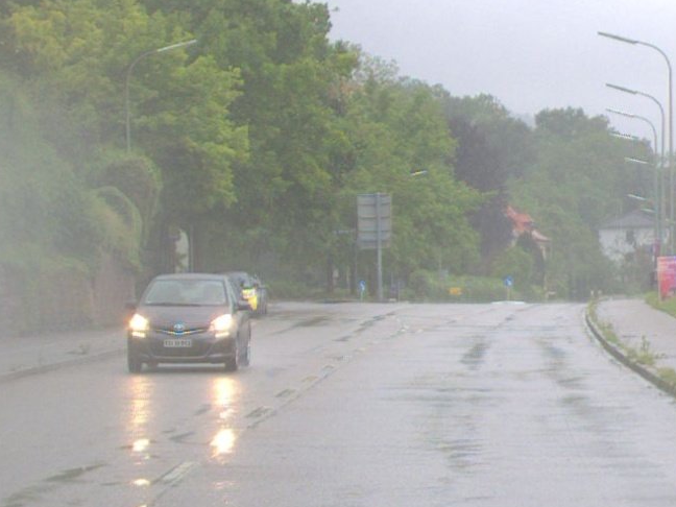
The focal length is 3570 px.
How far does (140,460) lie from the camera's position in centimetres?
2706

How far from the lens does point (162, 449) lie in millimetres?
28436

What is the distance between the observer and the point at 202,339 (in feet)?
182

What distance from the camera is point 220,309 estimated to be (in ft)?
183
